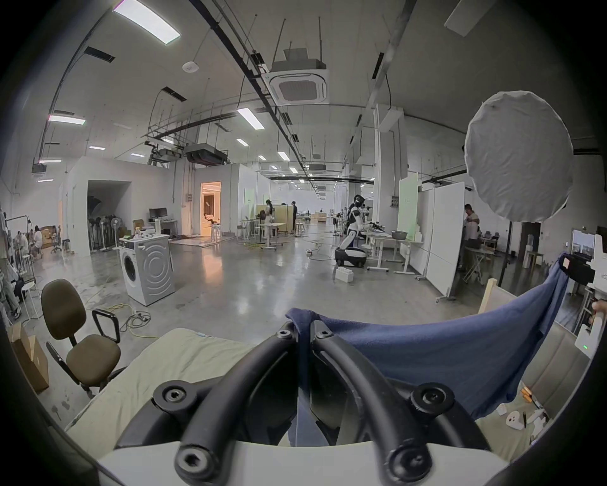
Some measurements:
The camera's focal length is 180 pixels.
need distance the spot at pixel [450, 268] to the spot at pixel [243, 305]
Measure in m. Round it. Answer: 3.0 m.
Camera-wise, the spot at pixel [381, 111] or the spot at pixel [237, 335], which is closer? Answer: The spot at pixel [237, 335].
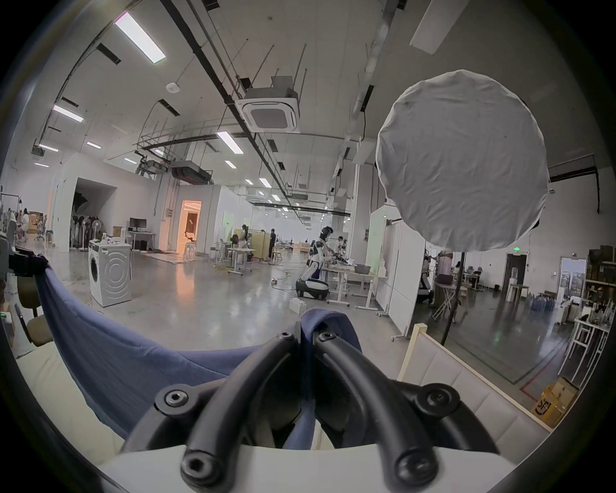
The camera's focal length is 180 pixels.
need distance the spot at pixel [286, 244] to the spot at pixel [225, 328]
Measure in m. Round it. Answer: 5.1 m.
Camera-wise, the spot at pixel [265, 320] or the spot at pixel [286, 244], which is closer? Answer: The spot at pixel [265, 320].
